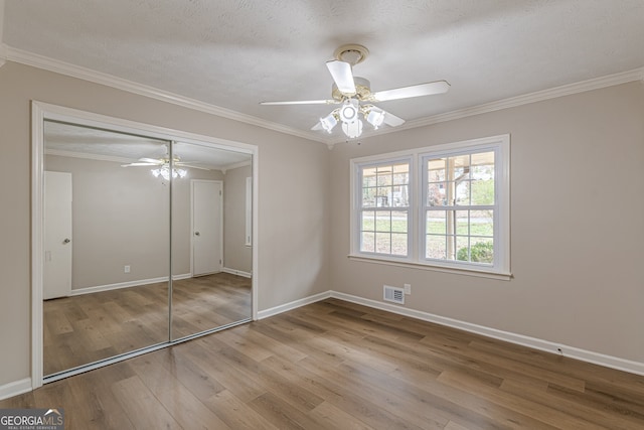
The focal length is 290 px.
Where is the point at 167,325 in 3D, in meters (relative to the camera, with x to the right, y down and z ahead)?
(-1.70, 1.22, 3.21)

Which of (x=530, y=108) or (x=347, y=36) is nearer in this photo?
(x=347, y=36)

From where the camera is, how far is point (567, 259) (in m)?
2.88

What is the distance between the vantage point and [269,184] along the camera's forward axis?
399 centimetres

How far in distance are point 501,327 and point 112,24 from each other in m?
4.41

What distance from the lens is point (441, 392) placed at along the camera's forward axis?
2.30 m

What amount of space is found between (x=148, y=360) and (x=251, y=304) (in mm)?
1288

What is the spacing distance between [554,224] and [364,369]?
7.79 ft

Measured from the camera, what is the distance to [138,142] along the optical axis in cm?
297

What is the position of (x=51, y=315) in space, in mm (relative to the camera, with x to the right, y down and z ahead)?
(-2317, 863, 2500)

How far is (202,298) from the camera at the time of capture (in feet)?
11.9

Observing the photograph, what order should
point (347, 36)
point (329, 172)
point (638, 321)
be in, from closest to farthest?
point (347, 36) < point (638, 321) < point (329, 172)

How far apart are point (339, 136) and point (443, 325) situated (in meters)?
3.09

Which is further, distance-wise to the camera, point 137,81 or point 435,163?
point 435,163

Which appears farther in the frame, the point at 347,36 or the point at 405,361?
the point at 405,361

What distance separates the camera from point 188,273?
3.43 m

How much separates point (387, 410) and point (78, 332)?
287 cm

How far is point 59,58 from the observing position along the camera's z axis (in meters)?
2.34

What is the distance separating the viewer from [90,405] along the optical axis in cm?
212

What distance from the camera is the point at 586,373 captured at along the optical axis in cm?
256

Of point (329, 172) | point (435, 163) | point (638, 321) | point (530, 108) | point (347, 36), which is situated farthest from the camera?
point (329, 172)

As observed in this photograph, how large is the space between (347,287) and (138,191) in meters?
3.17

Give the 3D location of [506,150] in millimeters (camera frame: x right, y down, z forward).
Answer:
(2034, -709, 3211)
